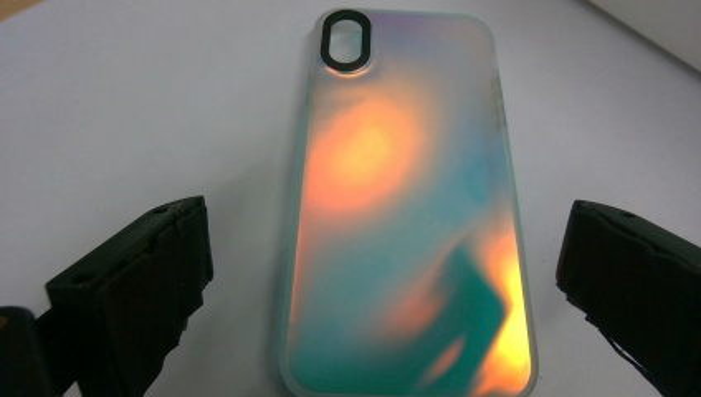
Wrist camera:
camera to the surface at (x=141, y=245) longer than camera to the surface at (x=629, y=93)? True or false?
false
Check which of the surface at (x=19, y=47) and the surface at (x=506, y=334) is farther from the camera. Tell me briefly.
Farther: the surface at (x=19, y=47)
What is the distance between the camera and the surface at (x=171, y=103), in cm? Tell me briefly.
Roughly 14.1 cm from the viewpoint.
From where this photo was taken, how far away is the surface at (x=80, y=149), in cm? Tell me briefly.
Its depth is about 13.1 cm.
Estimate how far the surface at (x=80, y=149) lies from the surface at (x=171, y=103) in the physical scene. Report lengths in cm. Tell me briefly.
Looks like 3.6 cm.
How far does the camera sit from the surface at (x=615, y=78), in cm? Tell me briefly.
Around 15.4 cm.
